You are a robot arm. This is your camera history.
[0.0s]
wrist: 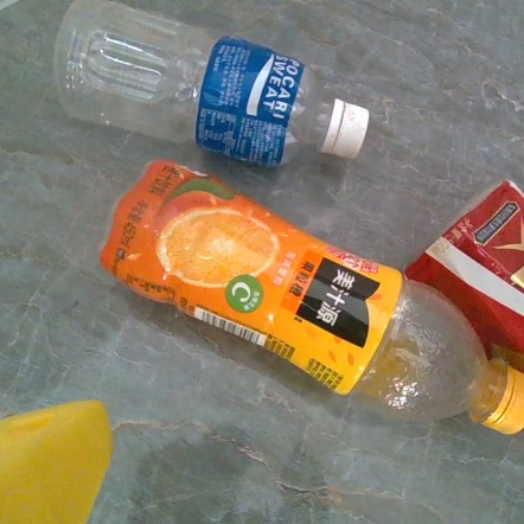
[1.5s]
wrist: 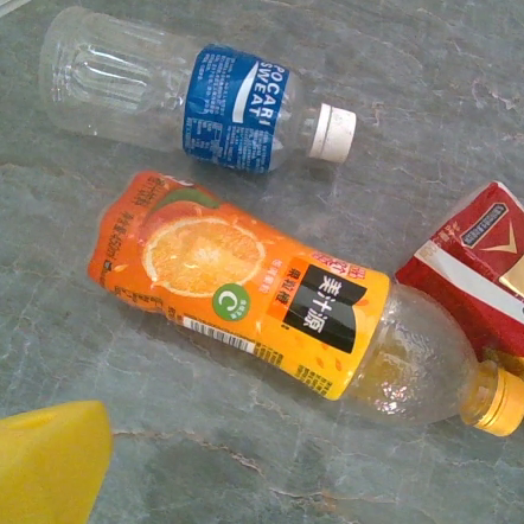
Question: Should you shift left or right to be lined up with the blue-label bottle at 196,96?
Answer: left

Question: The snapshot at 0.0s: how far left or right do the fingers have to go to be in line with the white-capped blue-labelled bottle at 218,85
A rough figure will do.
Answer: 2in to the left

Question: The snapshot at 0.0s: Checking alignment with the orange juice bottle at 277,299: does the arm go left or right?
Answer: left

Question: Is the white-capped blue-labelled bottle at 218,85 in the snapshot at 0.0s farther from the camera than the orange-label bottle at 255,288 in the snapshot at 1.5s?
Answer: yes

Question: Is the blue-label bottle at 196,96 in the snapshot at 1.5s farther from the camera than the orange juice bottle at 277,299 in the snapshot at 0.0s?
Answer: yes

